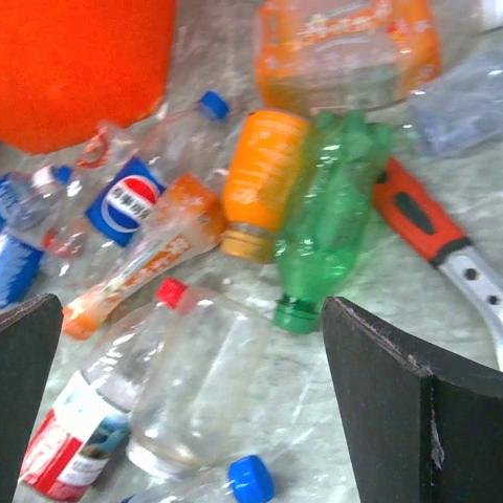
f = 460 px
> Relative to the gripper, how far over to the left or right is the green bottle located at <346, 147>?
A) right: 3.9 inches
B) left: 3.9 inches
A) right: 3.9 inches
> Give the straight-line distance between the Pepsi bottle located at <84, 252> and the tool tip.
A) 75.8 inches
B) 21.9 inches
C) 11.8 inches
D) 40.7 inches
C) 11.8 inches
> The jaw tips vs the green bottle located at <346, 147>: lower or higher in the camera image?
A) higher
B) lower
B) lower
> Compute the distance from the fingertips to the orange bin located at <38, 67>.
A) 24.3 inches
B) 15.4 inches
B) 15.4 inches
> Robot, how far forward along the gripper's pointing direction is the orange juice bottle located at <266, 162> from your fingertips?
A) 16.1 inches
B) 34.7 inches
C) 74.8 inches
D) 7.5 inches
D) 7.5 inches
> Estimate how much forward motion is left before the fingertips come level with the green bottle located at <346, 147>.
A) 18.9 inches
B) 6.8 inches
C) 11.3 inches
B) 6.8 inches
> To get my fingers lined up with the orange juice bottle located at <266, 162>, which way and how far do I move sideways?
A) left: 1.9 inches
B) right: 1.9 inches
B) right: 1.9 inches
